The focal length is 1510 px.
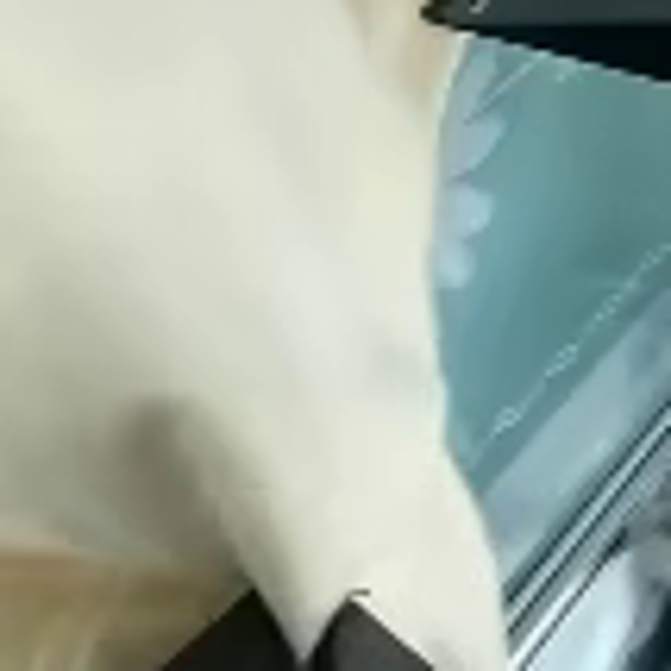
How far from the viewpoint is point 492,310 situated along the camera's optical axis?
0.463m

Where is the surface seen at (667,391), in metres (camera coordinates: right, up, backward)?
(0.132, -0.022, -0.598)

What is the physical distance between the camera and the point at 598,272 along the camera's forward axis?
0.520 metres

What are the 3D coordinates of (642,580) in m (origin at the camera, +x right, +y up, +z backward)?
(0.126, -0.100, -0.614)

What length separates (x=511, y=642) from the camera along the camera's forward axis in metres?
0.519

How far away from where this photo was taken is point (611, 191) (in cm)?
51.2

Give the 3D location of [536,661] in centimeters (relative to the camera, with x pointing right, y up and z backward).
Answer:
(7.3, -11.8, -54.3)

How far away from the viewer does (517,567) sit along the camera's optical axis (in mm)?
520

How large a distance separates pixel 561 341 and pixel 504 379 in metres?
0.037

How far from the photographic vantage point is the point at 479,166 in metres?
0.434

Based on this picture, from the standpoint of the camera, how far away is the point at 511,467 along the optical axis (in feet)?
1.641

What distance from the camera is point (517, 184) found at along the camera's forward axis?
0.456 m

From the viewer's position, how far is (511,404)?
48.9cm
